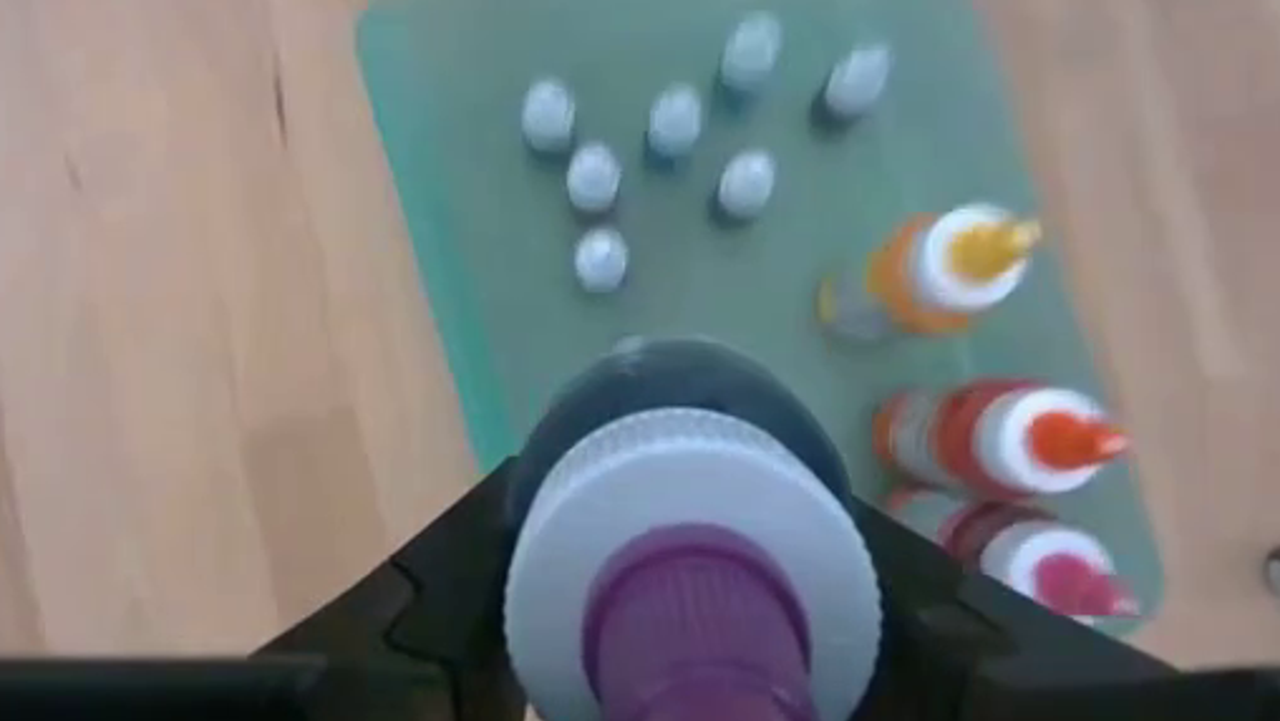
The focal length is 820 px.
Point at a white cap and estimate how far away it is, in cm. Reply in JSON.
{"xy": [550, 104], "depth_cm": 31.0}
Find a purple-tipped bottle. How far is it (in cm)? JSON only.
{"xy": [696, 639], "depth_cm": 5.6}
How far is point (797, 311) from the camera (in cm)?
32.5
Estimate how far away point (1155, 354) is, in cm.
32.3
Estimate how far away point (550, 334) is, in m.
0.326
